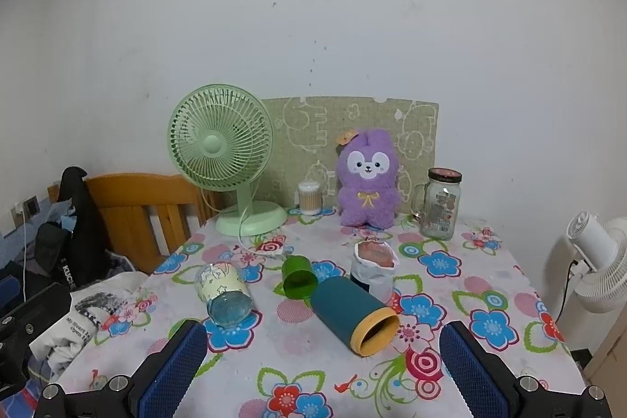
(1) A curtain is lowered over the photo from its top edge. Which of the green fan or the purple plush toy gets covered first?
Solution: The green fan.
(2) To get the purple plush toy sliding toward the green fan, which side of it do I hit, right or left, camera view?
Solution: Right.
(3) Scanning the photo bottom row first and moving up, which gets encountered earlier, the purple plush toy or the green fan?
Solution: The purple plush toy.
(4) For an observer opposite the camera and looking at it, does the purple plush toy appear to the right of the green fan?
Solution: No.
